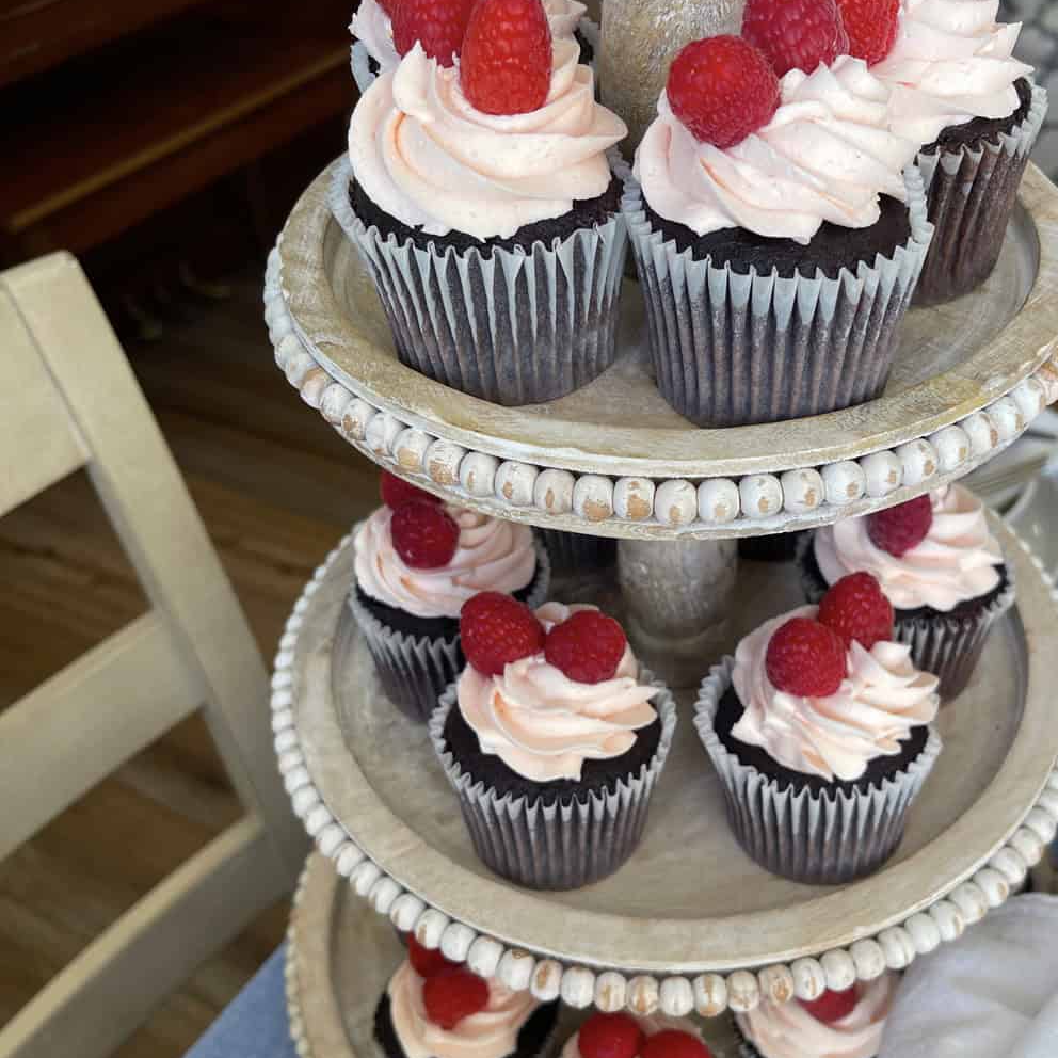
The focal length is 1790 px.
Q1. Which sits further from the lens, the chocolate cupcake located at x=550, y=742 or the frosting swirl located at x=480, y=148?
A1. the chocolate cupcake

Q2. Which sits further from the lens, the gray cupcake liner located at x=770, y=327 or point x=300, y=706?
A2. point x=300, y=706

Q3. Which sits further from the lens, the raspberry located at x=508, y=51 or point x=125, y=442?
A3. point x=125, y=442

